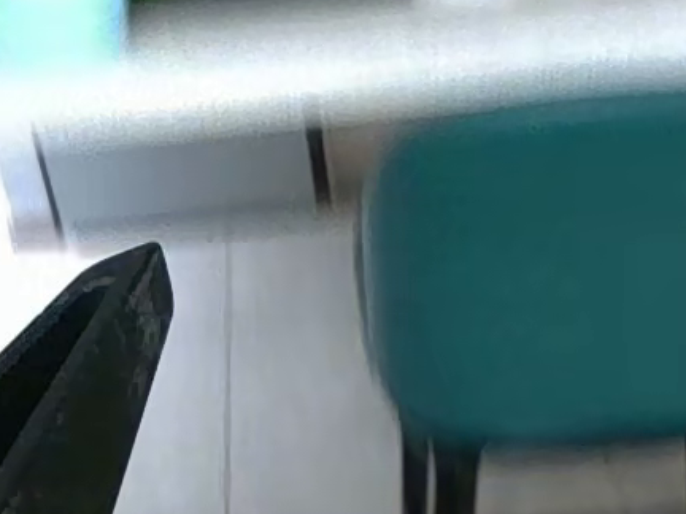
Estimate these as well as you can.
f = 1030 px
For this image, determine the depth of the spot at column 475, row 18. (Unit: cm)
74.5 centimeters
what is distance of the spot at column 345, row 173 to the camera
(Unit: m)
2.605 meters
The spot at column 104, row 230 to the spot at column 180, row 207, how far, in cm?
18.9 centimeters
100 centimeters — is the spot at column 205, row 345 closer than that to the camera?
No
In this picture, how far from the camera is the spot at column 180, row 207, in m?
2.541 meters
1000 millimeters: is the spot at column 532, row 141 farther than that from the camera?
No
